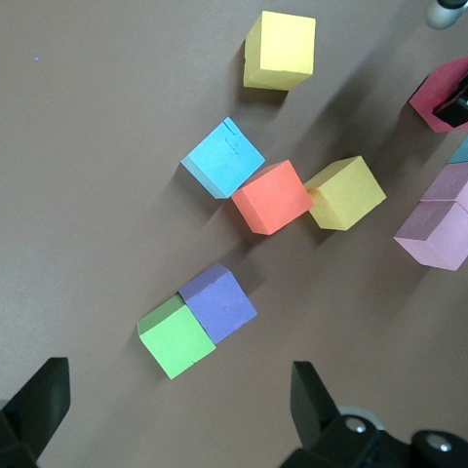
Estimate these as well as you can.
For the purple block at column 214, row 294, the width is 57 millimeters.
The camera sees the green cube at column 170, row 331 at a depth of 398 millimeters.
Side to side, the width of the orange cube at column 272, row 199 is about 75 millimeters.
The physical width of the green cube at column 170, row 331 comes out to 58 millimeters.
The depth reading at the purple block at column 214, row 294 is 404 millimeters.
